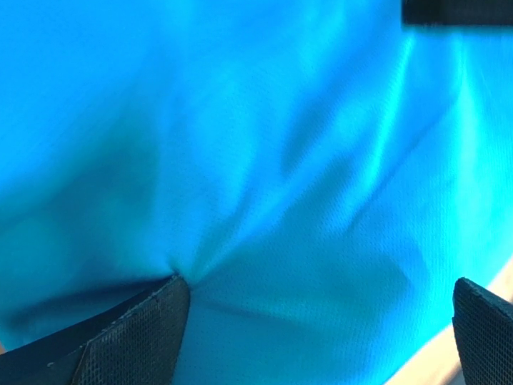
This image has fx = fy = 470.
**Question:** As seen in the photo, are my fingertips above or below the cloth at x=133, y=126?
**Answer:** below

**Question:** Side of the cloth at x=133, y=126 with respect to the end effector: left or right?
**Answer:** left

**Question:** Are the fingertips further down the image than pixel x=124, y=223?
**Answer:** yes

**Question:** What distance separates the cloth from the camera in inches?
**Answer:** 5.4

